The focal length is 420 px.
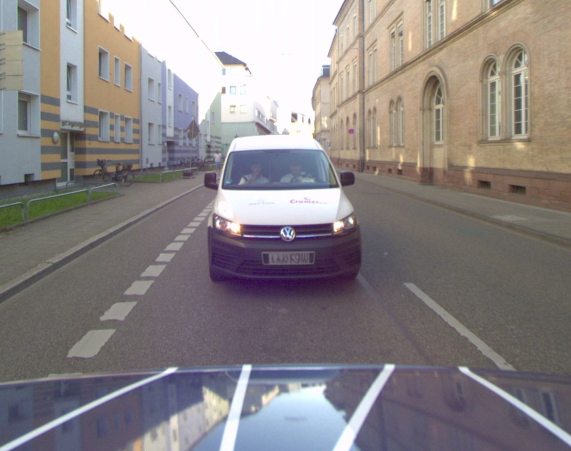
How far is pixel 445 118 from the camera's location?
16821 mm

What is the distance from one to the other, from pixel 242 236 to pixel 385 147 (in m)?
22.9

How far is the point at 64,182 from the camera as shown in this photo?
1523cm

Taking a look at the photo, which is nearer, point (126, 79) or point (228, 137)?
point (126, 79)

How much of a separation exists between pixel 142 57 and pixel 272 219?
71.2 ft

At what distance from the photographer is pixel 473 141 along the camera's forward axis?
14989 mm

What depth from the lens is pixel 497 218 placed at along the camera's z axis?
10917mm

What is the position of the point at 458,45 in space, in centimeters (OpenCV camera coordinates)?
(637, -672, 1540)

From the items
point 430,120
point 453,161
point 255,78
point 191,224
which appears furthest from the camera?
point 255,78

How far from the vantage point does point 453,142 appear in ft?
54.1

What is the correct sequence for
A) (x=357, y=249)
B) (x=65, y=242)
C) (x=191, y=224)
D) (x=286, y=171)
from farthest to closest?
(x=191, y=224) → (x=65, y=242) → (x=286, y=171) → (x=357, y=249)

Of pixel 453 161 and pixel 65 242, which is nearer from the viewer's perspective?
pixel 65 242

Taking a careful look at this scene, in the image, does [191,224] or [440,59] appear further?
[440,59]

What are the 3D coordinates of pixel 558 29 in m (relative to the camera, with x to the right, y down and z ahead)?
(6.58, -4.78, 10.22)

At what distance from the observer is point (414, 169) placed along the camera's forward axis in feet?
68.0

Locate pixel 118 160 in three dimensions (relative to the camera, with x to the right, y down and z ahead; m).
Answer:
(-8.16, -3.15, 19.61)

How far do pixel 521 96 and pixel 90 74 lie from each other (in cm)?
1544

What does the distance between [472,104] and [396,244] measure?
30.9 feet

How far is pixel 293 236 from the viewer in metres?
4.43

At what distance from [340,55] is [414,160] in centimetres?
2184

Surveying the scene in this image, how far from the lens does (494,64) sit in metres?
13.4

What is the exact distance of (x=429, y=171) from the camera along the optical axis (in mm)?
19809

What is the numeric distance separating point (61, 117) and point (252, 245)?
12827mm
